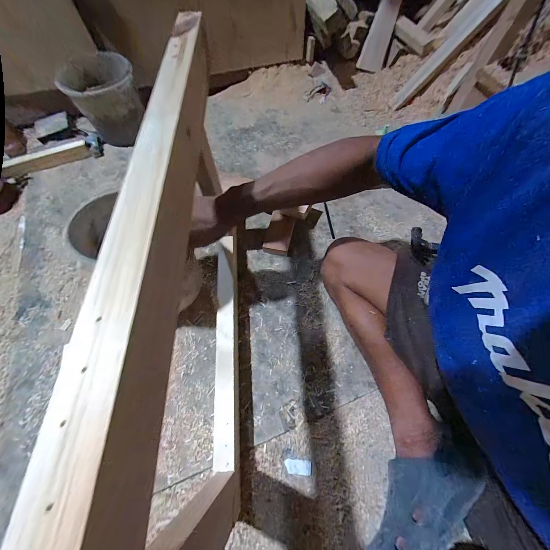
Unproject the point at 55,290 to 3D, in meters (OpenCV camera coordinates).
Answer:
(-0.553, 0.038, 0.606)

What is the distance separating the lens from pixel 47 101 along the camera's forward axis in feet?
2.710

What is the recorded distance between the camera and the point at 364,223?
0.690 meters

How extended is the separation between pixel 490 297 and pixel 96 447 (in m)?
0.354

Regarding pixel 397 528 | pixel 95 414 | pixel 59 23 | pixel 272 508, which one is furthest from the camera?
pixel 59 23

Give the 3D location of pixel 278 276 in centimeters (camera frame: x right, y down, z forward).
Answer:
(0.9, 0.4, 62.0)

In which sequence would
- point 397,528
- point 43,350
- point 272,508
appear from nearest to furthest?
1. point 397,528
2. point 272,508
3. point 43,350

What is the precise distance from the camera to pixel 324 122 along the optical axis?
89.2cm

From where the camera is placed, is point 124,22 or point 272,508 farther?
point 124,22

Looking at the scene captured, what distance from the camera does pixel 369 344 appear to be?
0.471 metres

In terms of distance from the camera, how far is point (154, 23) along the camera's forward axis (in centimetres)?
69.4

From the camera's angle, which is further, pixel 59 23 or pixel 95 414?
pixel 59 23

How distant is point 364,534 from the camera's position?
40.2 centimetres

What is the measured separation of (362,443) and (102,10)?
1.285 metres

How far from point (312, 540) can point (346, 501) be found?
80 mm

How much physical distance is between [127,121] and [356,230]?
82.5 cm

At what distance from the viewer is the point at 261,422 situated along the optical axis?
47.1cm

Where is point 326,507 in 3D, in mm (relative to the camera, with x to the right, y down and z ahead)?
(91, 406, 421)

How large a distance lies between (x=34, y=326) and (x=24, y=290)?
11.7 cm

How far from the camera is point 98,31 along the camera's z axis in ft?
2.436

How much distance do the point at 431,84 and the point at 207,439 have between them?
48.88 inches

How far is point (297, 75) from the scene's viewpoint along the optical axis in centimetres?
95.3

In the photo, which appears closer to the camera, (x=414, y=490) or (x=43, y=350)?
(x=414, y=490)
